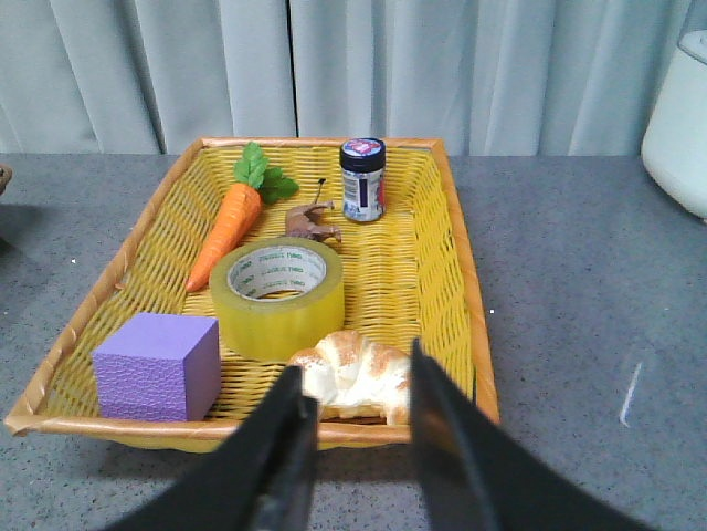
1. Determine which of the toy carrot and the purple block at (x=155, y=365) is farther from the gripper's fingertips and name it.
the toy carrot
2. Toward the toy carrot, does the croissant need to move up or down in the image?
up
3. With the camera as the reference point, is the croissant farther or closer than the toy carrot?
closer
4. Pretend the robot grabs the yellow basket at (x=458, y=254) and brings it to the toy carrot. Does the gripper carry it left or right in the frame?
left
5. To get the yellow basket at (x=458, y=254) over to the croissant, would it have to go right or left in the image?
left
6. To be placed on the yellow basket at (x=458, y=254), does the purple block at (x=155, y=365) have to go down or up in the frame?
up
